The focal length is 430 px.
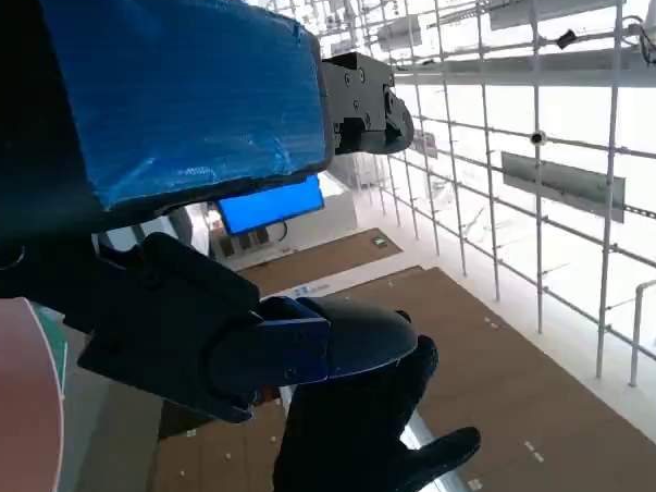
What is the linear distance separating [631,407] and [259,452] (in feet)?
7.221

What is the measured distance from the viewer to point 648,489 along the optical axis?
1.917 meters

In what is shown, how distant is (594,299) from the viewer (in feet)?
9.586

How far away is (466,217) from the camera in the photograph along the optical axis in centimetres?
413.2

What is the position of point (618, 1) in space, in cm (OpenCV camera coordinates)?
(143.6, -120.8, 207.5)

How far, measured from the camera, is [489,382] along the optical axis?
265.8 centimetres

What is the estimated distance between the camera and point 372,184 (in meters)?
5.522

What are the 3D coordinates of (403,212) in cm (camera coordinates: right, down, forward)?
(89.8, -39.6, 510.2)

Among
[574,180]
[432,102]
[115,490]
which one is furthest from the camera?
[432,102]

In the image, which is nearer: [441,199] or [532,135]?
[532,135]

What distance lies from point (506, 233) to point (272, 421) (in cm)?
244.0

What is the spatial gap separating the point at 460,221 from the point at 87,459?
11.357ft

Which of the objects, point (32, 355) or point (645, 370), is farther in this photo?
point (645, 370)

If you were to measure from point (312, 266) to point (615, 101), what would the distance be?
305.2cm

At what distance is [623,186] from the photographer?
245.9 cm

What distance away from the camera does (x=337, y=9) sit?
457.8 centimetres

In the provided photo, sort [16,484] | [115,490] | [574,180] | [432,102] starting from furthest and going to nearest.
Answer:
[432,102] > [574,180] > [115,490] > [16,484]

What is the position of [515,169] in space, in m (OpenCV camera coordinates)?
(1.438, -0.589, 3.248)

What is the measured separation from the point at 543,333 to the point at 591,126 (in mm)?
1470

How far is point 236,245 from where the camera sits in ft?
16.847

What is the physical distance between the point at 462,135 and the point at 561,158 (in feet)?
3.609

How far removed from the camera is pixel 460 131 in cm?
377.7

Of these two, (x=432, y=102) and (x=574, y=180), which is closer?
(x=574, y=180)
